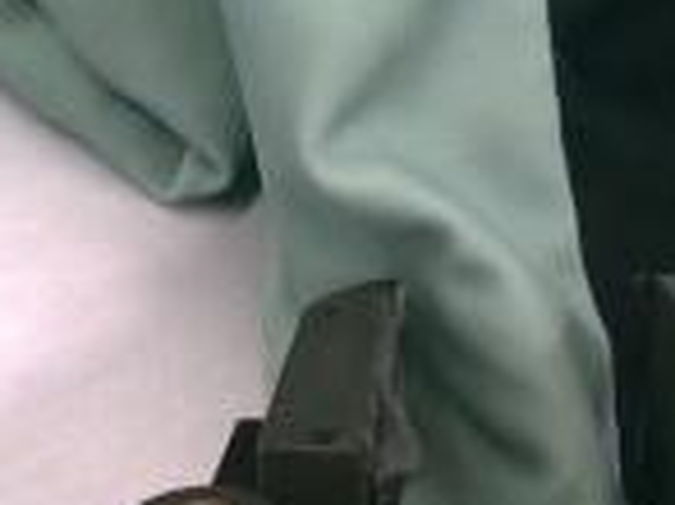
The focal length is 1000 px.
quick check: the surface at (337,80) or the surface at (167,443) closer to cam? surface at (337,80)
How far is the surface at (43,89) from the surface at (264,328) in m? 0.041
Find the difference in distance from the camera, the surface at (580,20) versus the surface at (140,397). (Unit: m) 0.036
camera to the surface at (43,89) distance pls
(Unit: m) 0.133
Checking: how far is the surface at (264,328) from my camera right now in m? 0.130
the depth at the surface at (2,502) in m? 0.117
